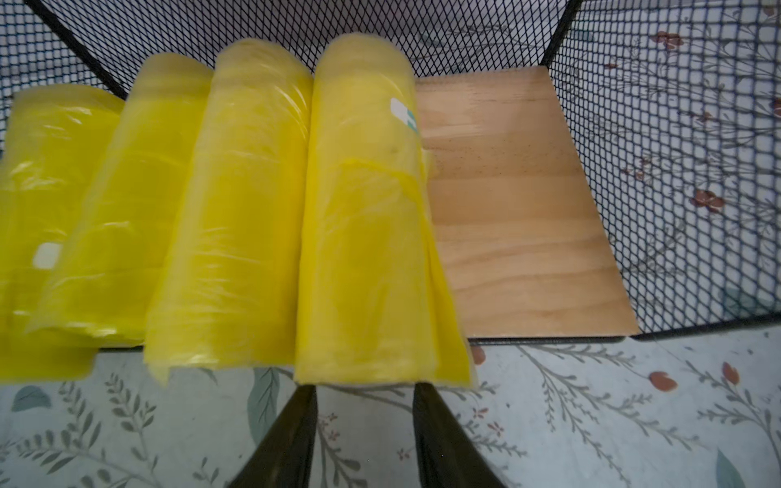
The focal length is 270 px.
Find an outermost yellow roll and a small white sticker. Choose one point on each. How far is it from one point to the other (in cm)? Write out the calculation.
Outermost yellow roll: pixel (363, 220), depth ≈ 8.7 cm
Small white sticker: pixel (403, 112), depth ≈ 10.5 cm
Difference across the image ≈ 4.3 cm
Depth difference = 10.5 - 8.7 = 1.8 cm
Total distance = √(difference across the image² + depth difference²) = √(4.3² + 1.8²) = 4.7 cm
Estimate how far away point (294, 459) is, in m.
0.077
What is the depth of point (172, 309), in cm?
8.1
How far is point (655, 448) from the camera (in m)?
0.104
